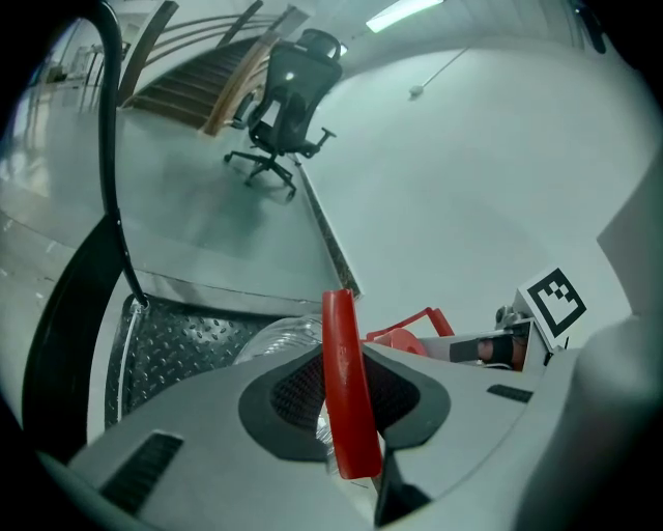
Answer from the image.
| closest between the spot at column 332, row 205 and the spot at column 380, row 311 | spot at column 380, row 311 |
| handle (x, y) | column 347, row 394 |
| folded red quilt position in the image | Folded red quilt not visible. |
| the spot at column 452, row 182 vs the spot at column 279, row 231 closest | spot at column 452, row 182 |
